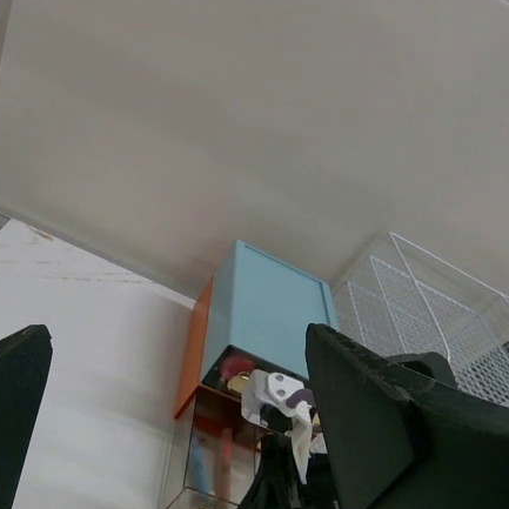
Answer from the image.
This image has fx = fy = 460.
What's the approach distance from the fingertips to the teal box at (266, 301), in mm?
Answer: about 268 millimeters
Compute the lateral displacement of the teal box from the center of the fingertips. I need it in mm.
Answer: 100 millimeters right
